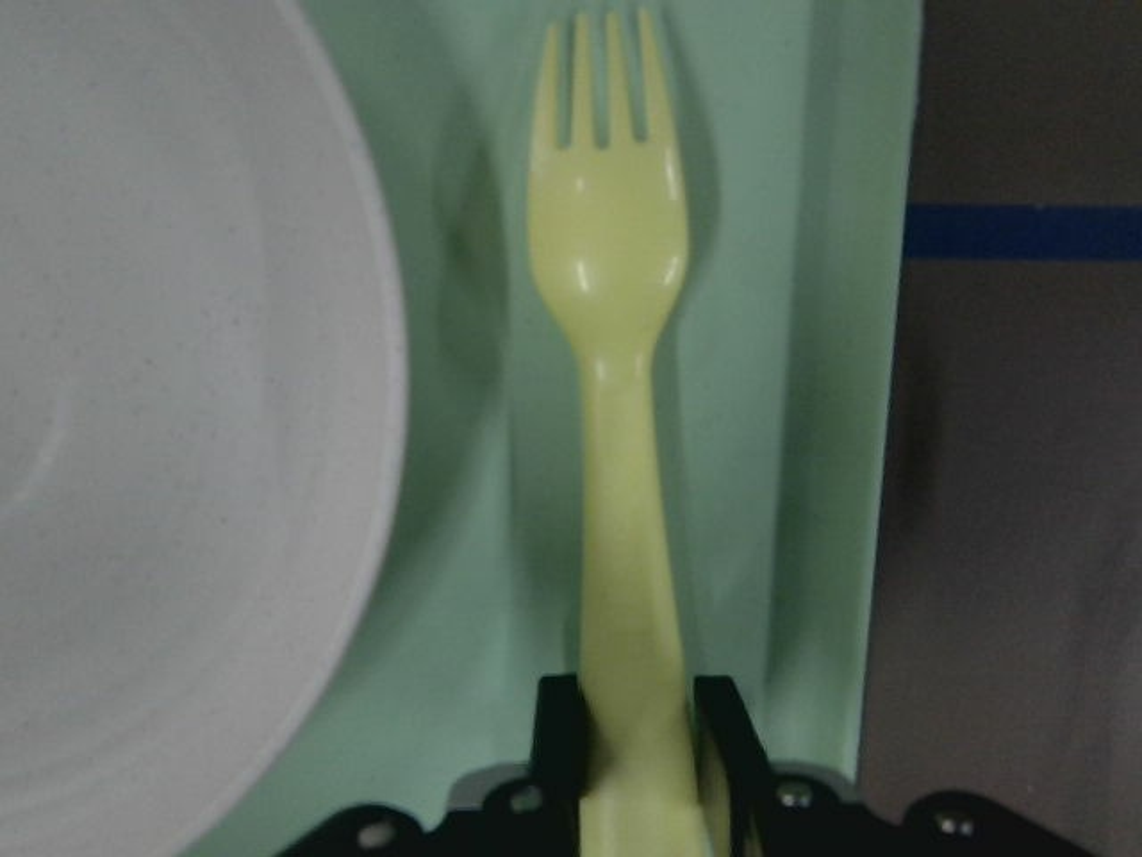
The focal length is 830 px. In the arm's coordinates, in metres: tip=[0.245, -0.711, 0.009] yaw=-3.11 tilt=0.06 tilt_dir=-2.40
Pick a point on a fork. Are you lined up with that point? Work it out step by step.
Fork: pixel (607, 286)
Spot straight below the gripper: (636, 729)
Gap right in the image ≈ -0.005 m
Gap up in the image ≈ 0.083 m
Image right, in the arm's axes = (cos(yaw), sin(yaw)) = (cos(-3.11), sin(-3.11)) = (-1.000, -0.032)
Image up, in the arm's axes = (-sin(yaw), cos(yaw)) = (0.032, -1.000)
Move = gap right · image right + gap up · image up = -0.005 · (-1.000, -0.032) + 0.083 · (0.032, -1.000) = (0.008, -0.083) m
Target = tip + move = (0.245, -0.711) + (0.008, -0.083) = (0.253, -0.794) m
Distance to move = √(0.008² + (-0.083)²) = 0.083 m
Lined up (within 0.02 m)? 0.083 ≥ 0.02, so no
